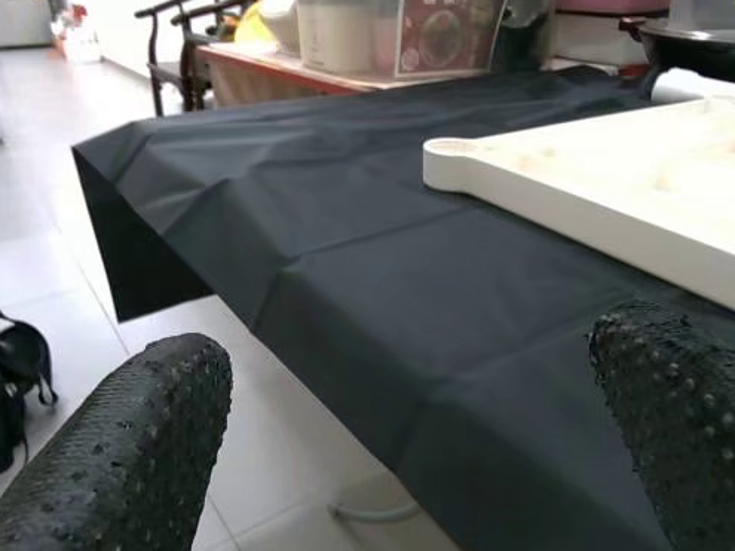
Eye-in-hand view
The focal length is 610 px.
- Please compare the spot at pixel x=625, y=324 and the spot at pixel x=327, y=21 and say which is nearer to the camera. Return JSON.
- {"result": "spot at pixel x=625, y=324"}
- Please determine whether the spot at pixel x=487, y=311 is closer to the camera than the spot at pixel x=640, y=168. Return JSON.
- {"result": true}
- What is the distance between the spot at pixel x=487, y=311 and the spot at pixel x=640, y=168, measured point to point (millimetres)? Return JSON.
- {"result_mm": 313}
- From where this photo was taken, how far away is the spot at pixel x=293, y=360 (millimetres)? Return JSON.
- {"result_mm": 387}
- Give me the range from the camera to the spot at pixel x=422, y=428. [millimetres] Return JSON.
- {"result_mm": 290}
- camera to the spot at pixel x=265, y=532 distance pls
[millimetres] Return JSON.
- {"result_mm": 1021}
